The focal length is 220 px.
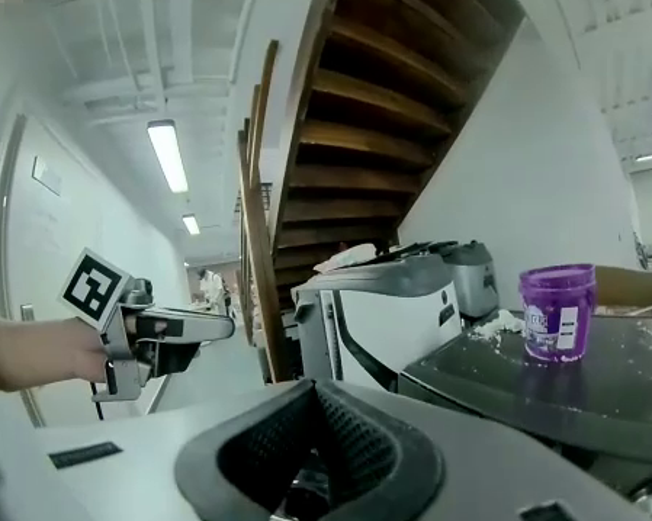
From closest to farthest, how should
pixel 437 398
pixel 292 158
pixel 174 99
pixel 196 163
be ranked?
pixel 437 398 < pixel 292 158 < pixel 174 99 < pixel 196 163

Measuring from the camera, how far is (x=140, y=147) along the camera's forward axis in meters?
1.622

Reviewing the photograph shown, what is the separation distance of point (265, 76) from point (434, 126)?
44.67 inches

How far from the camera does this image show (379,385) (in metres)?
0.669

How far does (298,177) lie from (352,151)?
36.8 centimetres

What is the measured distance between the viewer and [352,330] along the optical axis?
0.747 meters

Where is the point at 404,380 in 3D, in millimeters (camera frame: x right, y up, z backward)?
(166, -249, -406)

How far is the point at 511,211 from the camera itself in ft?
3.801

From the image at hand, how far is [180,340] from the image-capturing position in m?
0.198

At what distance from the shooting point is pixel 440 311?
70.8 centimetres

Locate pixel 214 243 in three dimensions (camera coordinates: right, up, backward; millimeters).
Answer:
(-2490, 412, -4561)

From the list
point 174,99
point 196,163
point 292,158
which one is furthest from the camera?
point 196,163

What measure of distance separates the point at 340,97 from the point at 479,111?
3.437ft

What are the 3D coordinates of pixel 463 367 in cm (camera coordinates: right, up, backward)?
(28.6, -21.7, -38.0)

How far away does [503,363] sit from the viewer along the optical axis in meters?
0.349

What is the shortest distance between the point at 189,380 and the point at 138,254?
1.617 m

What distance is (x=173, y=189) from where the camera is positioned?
6.881ft

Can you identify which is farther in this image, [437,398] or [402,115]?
[402,115]

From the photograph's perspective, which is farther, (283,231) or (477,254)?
(283,231)

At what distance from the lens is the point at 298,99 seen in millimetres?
904

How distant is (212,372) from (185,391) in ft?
1.548

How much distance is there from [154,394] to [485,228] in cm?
323.9
